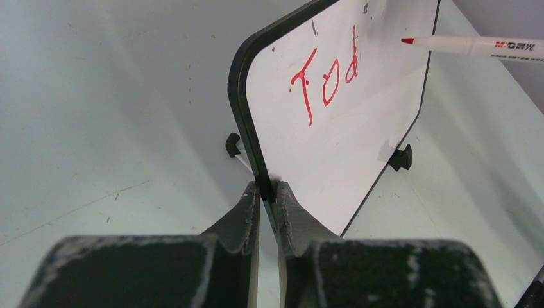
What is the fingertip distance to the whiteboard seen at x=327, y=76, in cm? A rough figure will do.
7 cm
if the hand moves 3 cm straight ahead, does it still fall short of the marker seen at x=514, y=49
Yes
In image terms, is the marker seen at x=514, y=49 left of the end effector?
No
